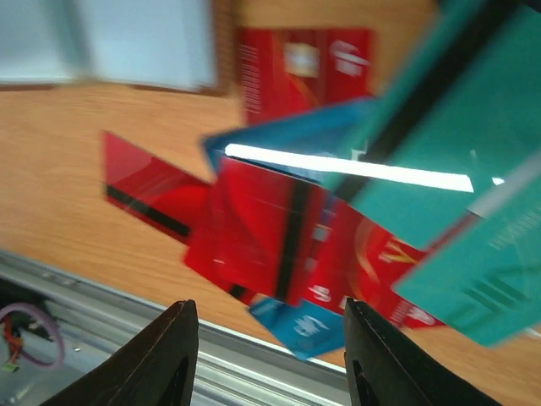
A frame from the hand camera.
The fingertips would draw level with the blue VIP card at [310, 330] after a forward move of 3.0 in.
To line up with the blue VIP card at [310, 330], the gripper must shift right.
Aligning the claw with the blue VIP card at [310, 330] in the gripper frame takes 1.0 in to the right and 3.4 in down.
